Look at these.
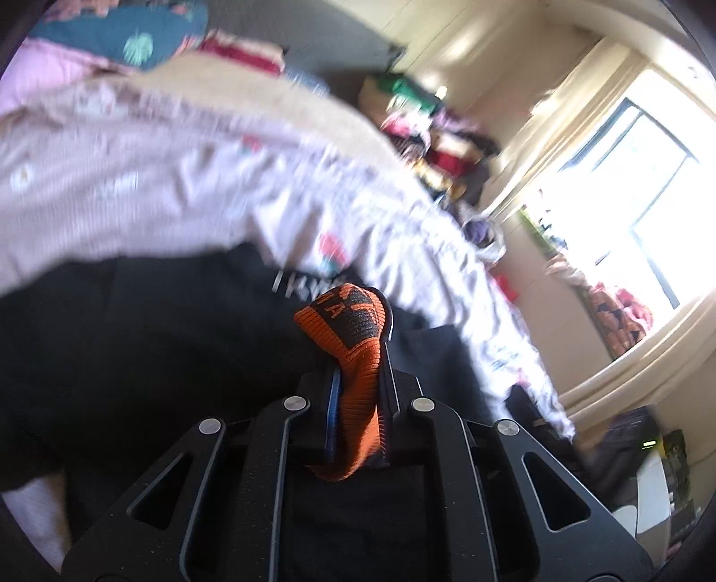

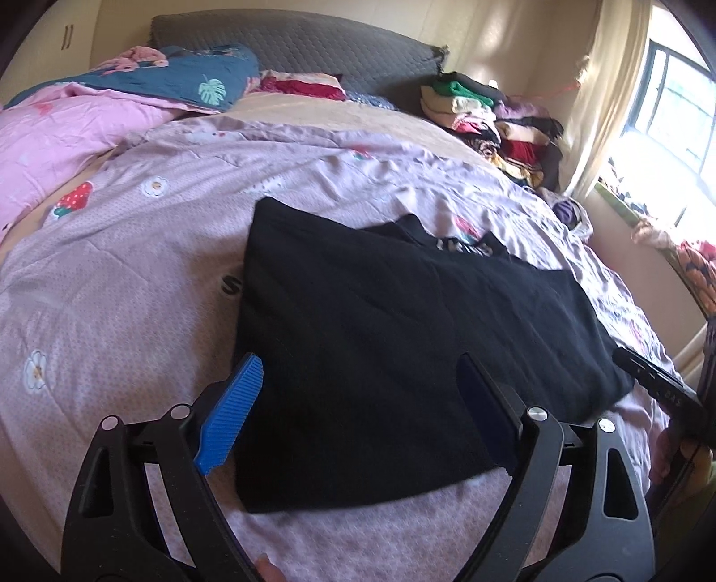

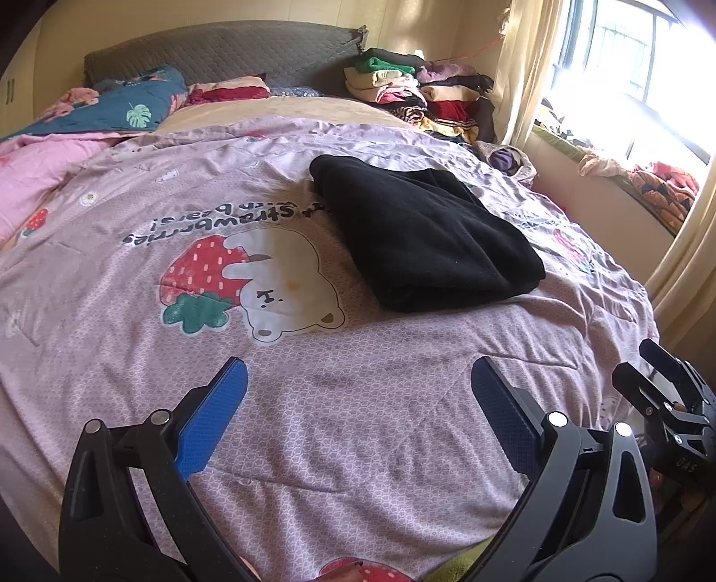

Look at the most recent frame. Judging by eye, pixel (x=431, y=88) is 141.4 centimeters from the camera.
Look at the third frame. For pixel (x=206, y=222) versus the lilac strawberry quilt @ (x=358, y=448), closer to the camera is the lilac strawberry quilt @ (x=358, y=448).
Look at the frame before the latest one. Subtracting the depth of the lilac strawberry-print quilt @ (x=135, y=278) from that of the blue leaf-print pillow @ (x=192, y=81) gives 34.7 centimeters.
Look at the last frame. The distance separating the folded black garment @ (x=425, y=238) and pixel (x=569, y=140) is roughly 202.0 centimeters.
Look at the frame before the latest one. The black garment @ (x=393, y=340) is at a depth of 17.1 centimeters.
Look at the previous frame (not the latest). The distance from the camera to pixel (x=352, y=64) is 140.6 centimeters.
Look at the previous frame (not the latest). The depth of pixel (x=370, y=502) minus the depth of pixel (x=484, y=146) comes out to -126.1 centimeters.
